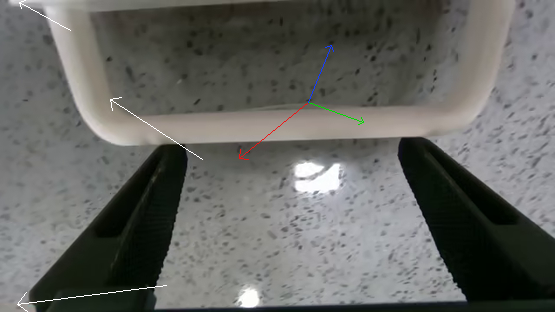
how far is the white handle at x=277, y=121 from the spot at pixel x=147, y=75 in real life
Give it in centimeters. 7
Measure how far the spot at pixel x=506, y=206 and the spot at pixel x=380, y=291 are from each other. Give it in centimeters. 12
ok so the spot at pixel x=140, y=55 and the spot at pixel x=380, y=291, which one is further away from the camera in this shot spot at pixel x=380, y=291
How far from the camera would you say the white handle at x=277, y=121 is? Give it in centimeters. 10
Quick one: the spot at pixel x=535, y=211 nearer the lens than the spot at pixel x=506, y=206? No.
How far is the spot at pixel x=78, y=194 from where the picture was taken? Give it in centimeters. 16
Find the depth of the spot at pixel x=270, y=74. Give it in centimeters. 13
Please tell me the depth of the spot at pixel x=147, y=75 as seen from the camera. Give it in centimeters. 13
